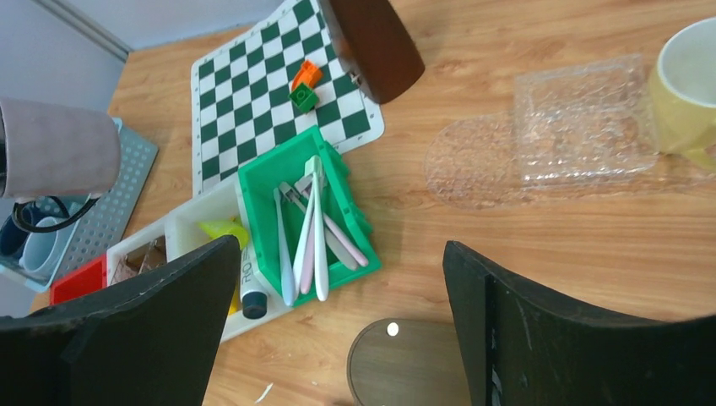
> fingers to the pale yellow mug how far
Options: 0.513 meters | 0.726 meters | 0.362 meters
0.362 meters
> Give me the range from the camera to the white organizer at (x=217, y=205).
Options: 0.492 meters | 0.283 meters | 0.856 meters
0.492 meters
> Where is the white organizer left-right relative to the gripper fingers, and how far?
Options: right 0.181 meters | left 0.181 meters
left 0.181 meters
